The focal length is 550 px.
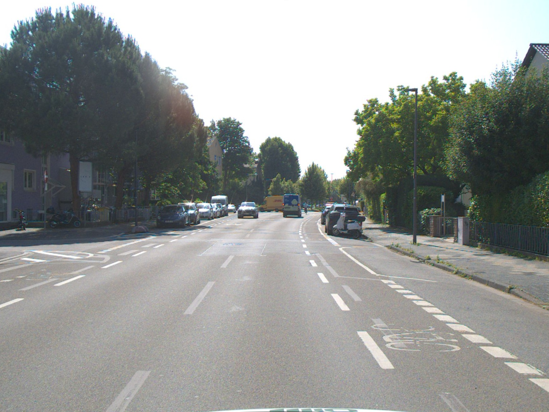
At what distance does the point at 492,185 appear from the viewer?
20.0 m

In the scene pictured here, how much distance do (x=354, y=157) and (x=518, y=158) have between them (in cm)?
2217

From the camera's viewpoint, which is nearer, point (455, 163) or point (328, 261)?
point (328, 261)

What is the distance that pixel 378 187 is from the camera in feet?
155

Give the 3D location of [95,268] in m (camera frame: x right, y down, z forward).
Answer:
(-4.09, 1.36, 12.74)

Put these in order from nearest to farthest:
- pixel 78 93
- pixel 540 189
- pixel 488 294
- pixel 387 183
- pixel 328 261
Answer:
1. pixel 488 294
2. pixel 328 261
3. pixel 540 189
4. pixel 78 93
5. pixel 387 183

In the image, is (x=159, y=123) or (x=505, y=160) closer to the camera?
(x=505, y=160)

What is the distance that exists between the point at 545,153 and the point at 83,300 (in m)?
15.8

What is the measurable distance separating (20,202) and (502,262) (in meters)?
31.9

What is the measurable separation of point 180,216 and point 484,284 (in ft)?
88.4

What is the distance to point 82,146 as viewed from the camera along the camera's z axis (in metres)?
30.7

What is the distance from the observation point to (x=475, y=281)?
11.9 m

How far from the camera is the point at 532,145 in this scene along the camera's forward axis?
18.4 meters

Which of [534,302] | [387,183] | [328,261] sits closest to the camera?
[534,302]

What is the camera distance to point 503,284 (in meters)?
11.0

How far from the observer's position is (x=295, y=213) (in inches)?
2551

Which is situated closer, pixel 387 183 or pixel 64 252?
pixel 64 252

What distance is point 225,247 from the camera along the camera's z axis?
62.9 feet

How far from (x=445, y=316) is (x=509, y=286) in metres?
3.68

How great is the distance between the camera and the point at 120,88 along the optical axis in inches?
1215

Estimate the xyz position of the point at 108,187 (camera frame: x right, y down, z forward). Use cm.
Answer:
(-1681, -174, 5639)

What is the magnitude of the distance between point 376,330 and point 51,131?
2571 cm

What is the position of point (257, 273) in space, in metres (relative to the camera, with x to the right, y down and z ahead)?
(-0.37, 1.39, 11.98)
